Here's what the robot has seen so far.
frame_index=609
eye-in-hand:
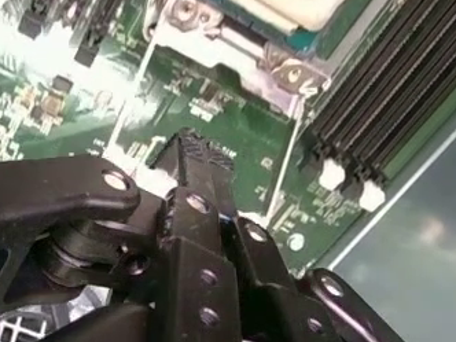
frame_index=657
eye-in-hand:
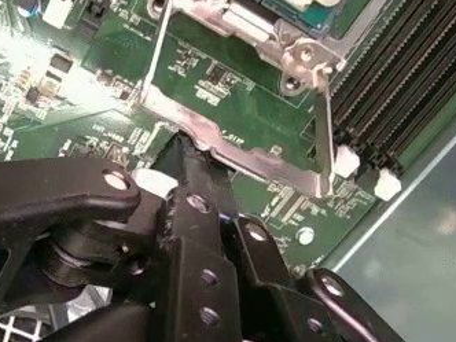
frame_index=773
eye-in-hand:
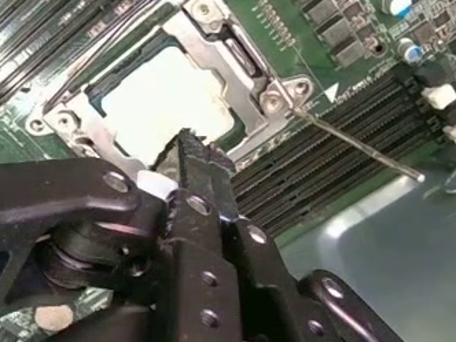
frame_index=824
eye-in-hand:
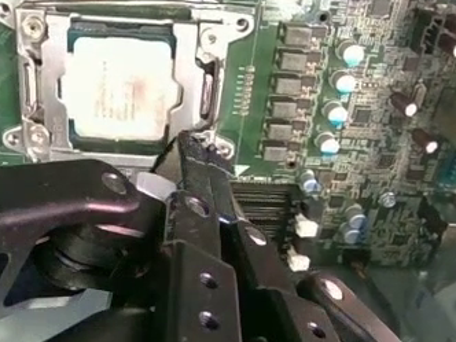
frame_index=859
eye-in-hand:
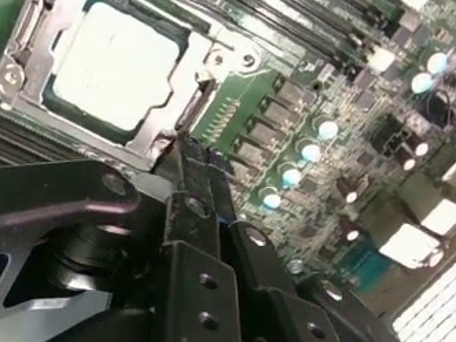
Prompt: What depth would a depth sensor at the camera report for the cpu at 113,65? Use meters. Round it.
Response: About 0.21 m

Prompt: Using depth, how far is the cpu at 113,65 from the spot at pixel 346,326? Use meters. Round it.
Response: About 0.14 m

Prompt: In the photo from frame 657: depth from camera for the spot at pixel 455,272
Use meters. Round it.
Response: About 0.19 m

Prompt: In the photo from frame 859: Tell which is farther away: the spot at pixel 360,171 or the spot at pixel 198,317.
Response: The spot at pixel 360,171

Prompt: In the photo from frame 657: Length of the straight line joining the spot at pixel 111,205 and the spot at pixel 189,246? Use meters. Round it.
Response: About 0.02 m

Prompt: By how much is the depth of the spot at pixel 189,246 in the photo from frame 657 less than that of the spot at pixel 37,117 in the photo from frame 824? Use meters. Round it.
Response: 0.13 m

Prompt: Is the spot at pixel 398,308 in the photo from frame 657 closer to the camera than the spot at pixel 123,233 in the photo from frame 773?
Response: No

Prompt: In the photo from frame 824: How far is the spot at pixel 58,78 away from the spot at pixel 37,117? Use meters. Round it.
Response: About 0.02 m

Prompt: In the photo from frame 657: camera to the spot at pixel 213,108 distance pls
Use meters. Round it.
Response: About 0.21 m

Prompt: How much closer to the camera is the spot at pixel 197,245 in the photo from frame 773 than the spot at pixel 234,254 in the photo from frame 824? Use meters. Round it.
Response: 0.02 m

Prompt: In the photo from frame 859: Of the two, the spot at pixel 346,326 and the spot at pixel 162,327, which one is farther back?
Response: The spot at pixel 346,326

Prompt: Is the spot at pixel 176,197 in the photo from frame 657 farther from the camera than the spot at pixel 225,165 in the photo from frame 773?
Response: No

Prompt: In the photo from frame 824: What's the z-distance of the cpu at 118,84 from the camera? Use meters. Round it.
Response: About 0.22 m

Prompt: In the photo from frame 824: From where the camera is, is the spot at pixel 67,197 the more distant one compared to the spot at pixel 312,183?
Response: No

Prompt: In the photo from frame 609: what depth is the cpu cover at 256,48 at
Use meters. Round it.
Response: About 0.20 m

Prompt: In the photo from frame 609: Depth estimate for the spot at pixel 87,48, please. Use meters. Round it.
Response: About 0.20 m

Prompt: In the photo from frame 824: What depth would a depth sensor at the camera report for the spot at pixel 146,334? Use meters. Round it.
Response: About 0.08 m

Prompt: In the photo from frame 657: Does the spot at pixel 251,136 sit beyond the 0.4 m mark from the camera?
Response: No

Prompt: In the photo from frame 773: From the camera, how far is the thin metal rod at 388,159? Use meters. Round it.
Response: About 0.25 m

